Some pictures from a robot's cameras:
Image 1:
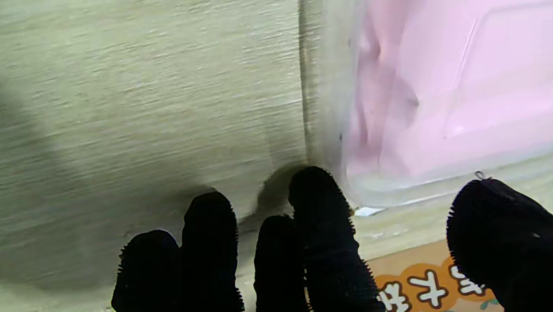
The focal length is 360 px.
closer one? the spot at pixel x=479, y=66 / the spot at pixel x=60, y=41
Depth-wise, of the spot at pixel x=479, y=66 and the spot at pixel x=60, y=41, the nearer is the spot at pixel x=60, y=41.
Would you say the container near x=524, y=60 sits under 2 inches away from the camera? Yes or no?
No.
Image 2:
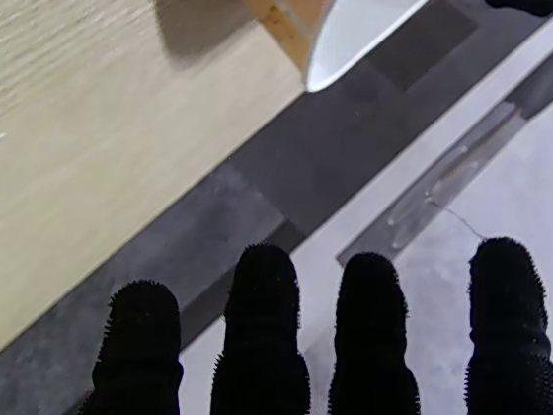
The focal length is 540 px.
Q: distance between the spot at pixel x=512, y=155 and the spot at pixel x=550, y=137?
The Euclidean distance from the spot at pixel x=512, y=155 to the spot at pixel x=550, y=137 measures 1.9 inches.
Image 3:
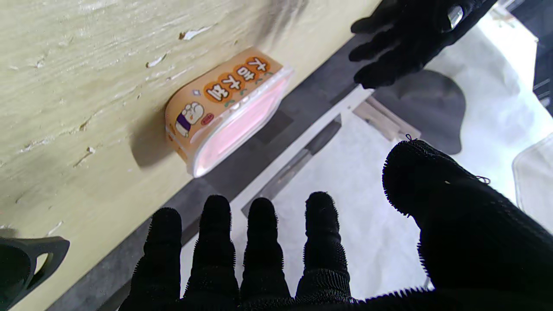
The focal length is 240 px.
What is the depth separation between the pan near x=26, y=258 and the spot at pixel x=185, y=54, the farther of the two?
The range offset of the spot at pixel x=185, y=54 beyond the pan near x=26, y=258 is 1.9 inches.
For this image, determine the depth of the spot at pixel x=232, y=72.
In this image, the depth of the spot at pixel x=232, y=72 is roughly 9.7 inches.
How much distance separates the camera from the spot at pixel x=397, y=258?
The spot at pixel x=397, y=258 has a depth from the camera of 20.7 inches.
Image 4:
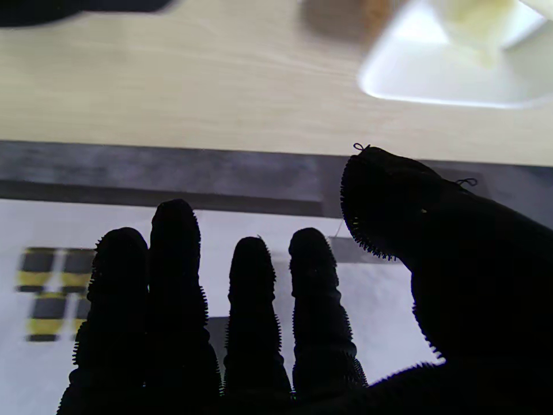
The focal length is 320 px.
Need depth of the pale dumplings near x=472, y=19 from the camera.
The camera is separated from the pale dumplings near x=472, y=19 by 9.2 inches.
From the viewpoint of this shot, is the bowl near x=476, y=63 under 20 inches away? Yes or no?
Yes.
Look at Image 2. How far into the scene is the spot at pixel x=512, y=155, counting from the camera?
The camera sees the spot at pixel x=512, y=155 at a depth of 18.7 inches.
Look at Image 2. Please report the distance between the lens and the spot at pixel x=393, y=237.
The distance between the lens and the spot at pixel x=393, y=237 is 17.7 inches.
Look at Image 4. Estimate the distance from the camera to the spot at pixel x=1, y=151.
The camera sees the spot at pixel x=1, y=151 at a depth of 13.9 inches.
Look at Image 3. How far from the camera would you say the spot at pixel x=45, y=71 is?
The spot at pixel x=45, y=71 lies at roughly 4.5 inches from the camera.
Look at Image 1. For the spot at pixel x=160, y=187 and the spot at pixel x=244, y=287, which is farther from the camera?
Looking at the spot at pixel x=160, y=187 and the spot at pixel x=244, y=287, the one further back is the spot at pixel x=244, y=287.
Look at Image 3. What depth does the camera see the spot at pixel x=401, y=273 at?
The distance from the camera to the spot at pixel x=401, y=273 is 20.1 inches.
